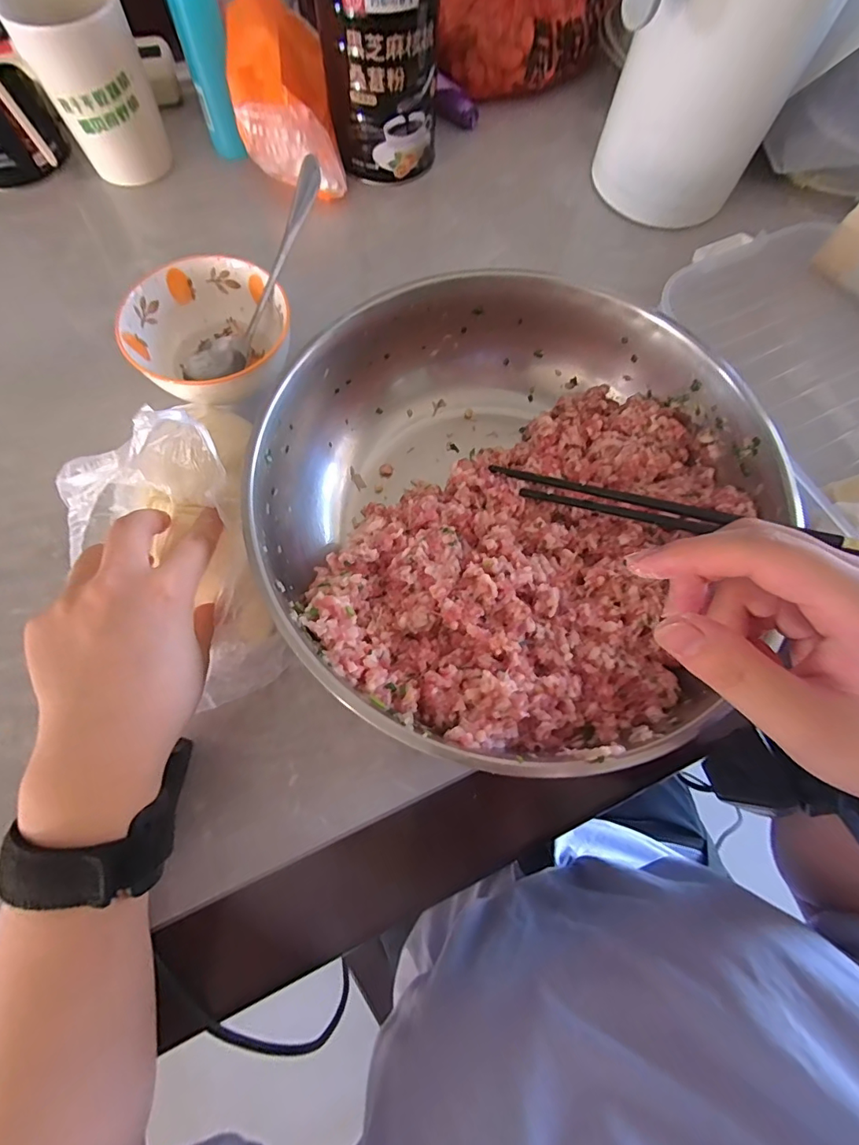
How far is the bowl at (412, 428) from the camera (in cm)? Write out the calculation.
Opposite edges: (241, 519), (803, 519)
Actual size across the line of sight ≈ 36.5 cm
Size in pixels = 803 - 241 = 562 px
Focal length ≈ 470 px
Distance from the camera = focal length · actual size / size in pixels = 470 · 36.5 / 562 = 30.5 cm
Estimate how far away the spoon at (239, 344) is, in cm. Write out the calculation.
Opposite edges: (317, 159), (189, 378)
Actual size across the line of sight ≈ 17.6 cm
Size in pixels = √((317 - 189)² + (378 - 159)²) = 254 px
Distance from the camera = focal length · actual size / size in pixels = 470 · 17.6 / 254 = 32.6 cm
